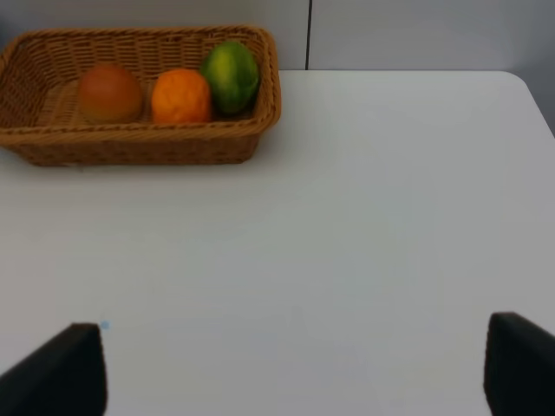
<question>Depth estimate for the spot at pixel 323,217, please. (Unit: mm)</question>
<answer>Roughly 493 mm from the viewpoint.</answer>
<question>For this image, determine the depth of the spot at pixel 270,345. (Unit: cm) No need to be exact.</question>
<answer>The depth is 40 cm.</answer>
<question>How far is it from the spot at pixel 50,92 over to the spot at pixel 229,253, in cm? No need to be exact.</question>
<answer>Best guess: 32 cm.</answer>
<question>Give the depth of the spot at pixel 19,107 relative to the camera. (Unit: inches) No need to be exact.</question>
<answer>That's 22 in.</answer>
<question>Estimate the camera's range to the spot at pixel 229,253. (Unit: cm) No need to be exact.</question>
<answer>The spot at pixel 229,253 sits about 47 cm away.</answer>
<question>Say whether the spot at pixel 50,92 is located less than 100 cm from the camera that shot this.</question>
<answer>yes</answer>
